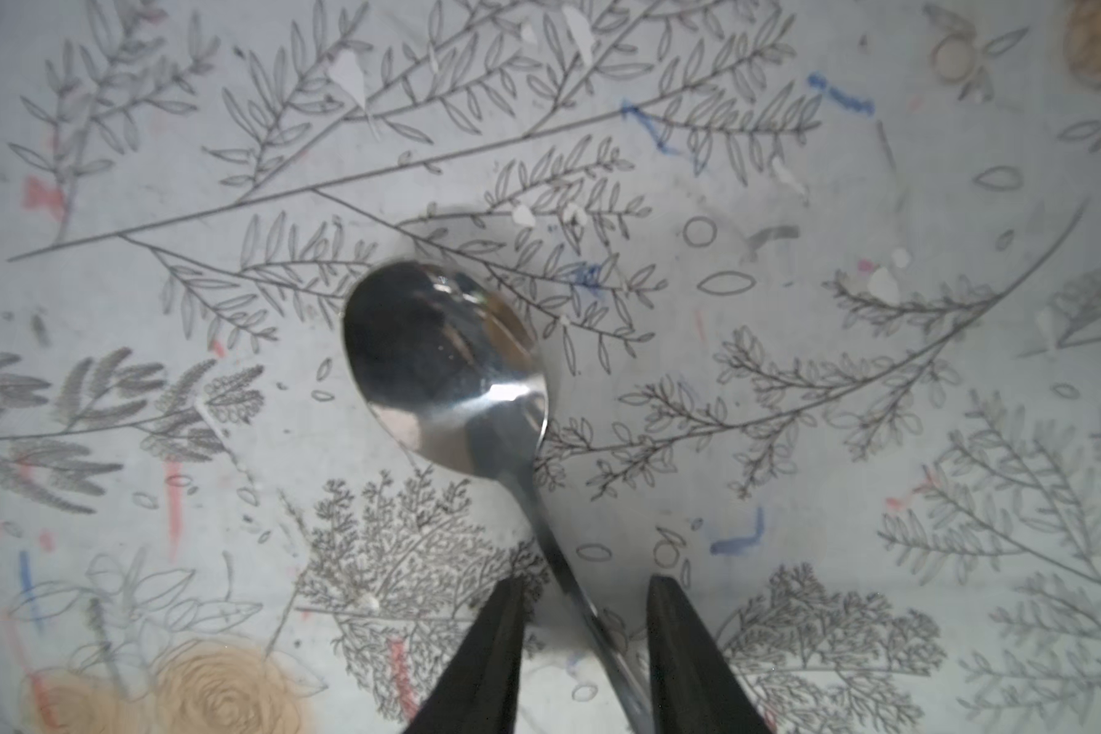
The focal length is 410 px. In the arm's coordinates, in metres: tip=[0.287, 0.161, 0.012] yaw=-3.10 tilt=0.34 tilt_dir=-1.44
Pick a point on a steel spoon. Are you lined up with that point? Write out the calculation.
Steel spoon: pixel (437, 399)
Where the gripper would land: (587, 595)
Gap right in the image ≈ -0.031 m
Gap up in the image ≈ 0.044 m
Image right, in the arm's axes = (cos(yaw), sin(yaw)) = (cos(-3.10), sin(-3.10)) = (-0.999, -0.042)
Image up, in the arm's axes = (-sin(yaw), cos(yaw)) = (0.042, -0.999)
Move = gap right × image right + gap up × image up = -0.031 × (-0.999, -0.042) + 0.044 × (0.042, -0.999) = (0.033, -0.043) m
Goal = tip + move = (0.287, 0.161) + (0.033, -0.043) = (0.320, 0.118) m
Length of the move = √(0.033² + (-0.043)²) = 0.054 m
Lined up (within 0.02 m)? 0.054 ≥ 0.02, so no
